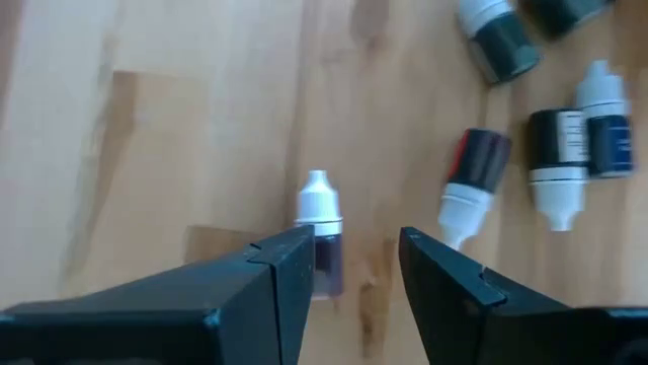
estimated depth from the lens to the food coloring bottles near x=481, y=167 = 125 millimeters
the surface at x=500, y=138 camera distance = 126 millimeters
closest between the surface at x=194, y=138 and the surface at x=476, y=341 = the surface at x=476, y=341
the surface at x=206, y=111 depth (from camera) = 143 millimeters
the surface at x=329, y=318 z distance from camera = 136 millimeters
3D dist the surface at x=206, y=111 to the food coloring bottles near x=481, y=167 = 117 millimeters
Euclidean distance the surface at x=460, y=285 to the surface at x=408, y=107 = 95 millimeters
